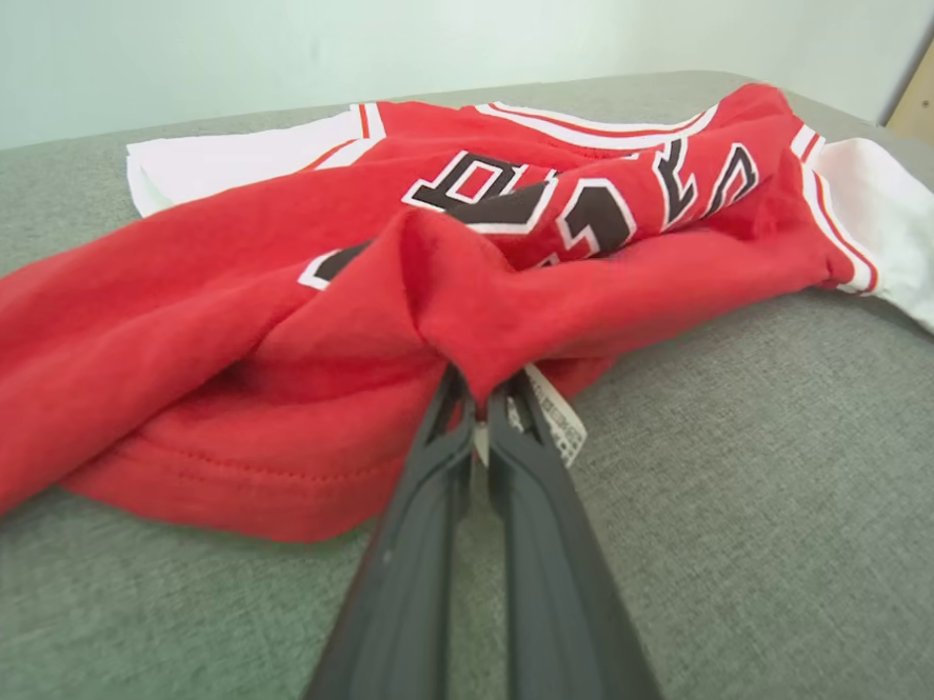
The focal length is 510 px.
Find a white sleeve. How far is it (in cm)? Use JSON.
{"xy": [185, 170], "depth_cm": 21.8}
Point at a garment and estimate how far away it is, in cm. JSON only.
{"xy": [191, 370], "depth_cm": 11.7}
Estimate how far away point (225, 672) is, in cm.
9.9
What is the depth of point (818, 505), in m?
0.150
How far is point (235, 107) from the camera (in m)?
0.463
